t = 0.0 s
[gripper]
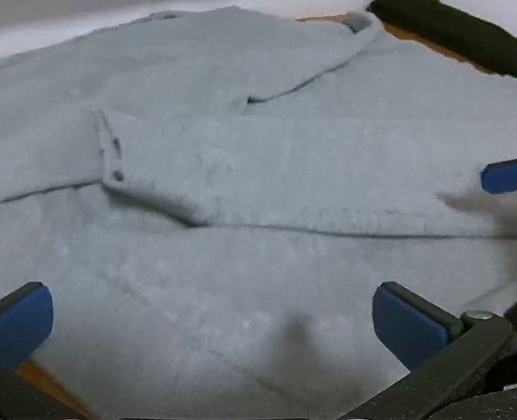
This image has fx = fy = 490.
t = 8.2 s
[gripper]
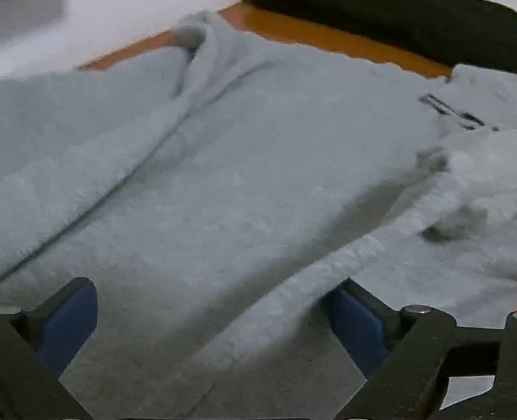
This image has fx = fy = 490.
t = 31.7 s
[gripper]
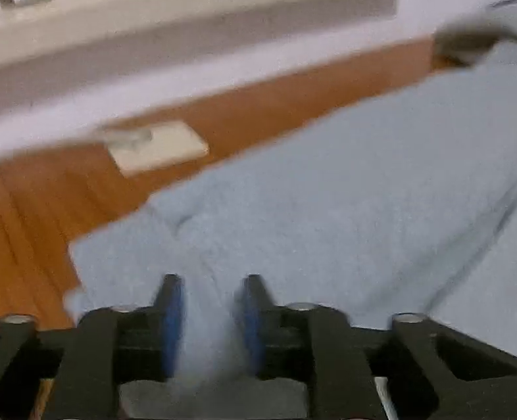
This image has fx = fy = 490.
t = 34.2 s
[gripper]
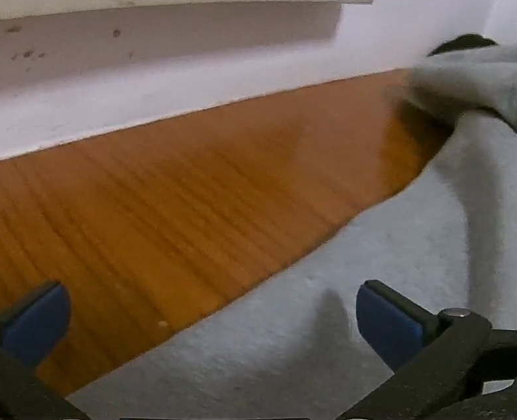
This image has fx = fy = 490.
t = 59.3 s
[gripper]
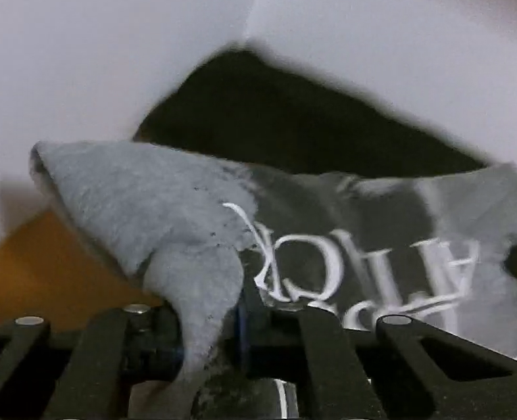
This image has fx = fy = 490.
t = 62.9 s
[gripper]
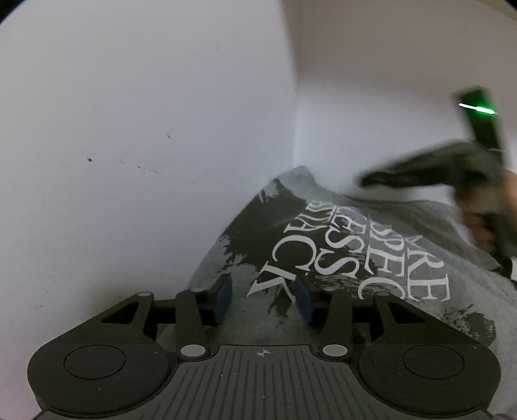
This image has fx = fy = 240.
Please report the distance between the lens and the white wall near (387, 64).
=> 26.7 cm
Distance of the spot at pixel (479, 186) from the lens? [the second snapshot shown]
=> 21.1 cm
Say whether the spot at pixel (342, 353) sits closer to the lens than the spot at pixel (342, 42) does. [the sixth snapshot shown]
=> Yes
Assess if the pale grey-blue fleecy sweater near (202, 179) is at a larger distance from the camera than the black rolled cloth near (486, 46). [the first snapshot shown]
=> No
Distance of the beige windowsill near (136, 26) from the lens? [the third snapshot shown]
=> 33.6 cm
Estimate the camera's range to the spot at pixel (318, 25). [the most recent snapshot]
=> 27.1 cm
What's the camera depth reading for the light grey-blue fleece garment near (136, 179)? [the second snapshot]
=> 22.3 cm
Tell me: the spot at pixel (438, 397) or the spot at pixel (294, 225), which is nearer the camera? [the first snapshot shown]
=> The spot at pixel (438, 397)
